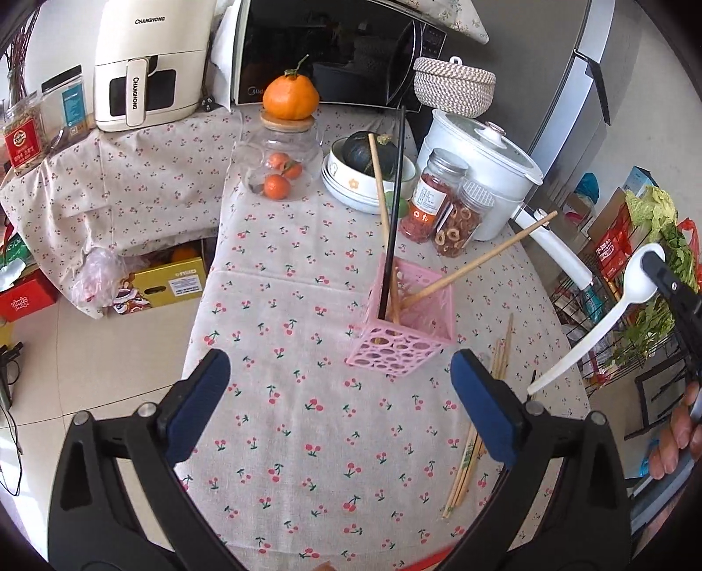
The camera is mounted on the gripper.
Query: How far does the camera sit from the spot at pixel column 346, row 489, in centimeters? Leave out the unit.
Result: 18.8
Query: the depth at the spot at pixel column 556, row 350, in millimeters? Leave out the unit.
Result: 340
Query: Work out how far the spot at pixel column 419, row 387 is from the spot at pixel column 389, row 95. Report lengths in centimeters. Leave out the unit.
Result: 58.4
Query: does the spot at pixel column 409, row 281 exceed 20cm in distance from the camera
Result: Yes.
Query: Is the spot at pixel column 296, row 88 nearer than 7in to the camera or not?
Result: No.
